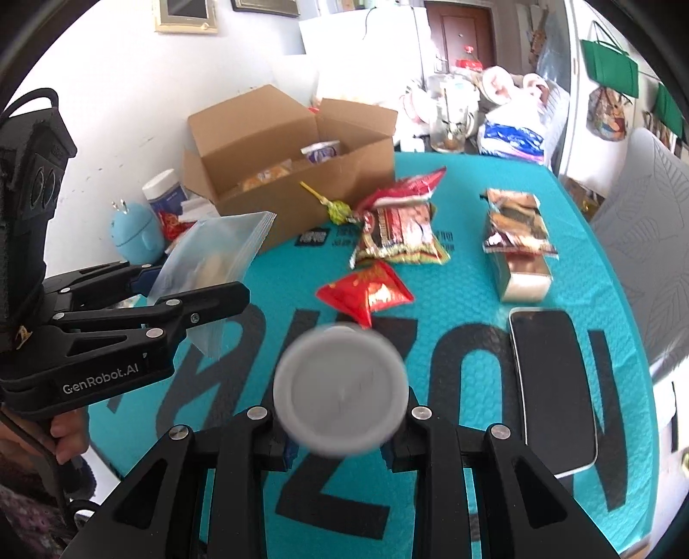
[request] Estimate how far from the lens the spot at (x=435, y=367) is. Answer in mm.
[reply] 186 mm
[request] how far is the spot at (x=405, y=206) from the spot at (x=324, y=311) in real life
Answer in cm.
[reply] 13.0 cm
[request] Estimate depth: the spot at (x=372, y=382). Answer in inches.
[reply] 3.2 in
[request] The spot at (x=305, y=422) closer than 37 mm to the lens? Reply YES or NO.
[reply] NO
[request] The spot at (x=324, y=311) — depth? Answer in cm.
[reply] 24.0 cm
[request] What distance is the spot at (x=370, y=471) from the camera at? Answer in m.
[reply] 0.145 m
